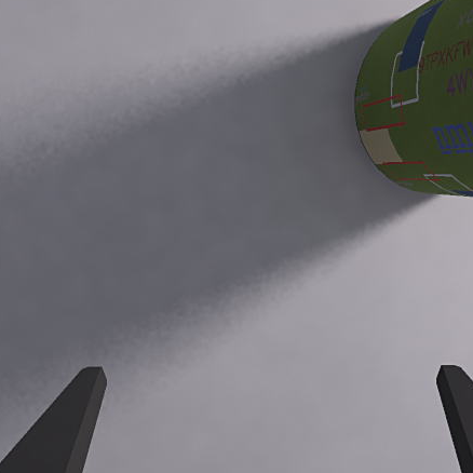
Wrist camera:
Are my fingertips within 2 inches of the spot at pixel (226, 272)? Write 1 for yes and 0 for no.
0
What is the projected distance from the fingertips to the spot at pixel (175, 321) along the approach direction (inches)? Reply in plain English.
2.8 inches ahead.
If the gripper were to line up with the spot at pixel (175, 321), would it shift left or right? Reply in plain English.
For the spot at pixel (175, 321), it's left.
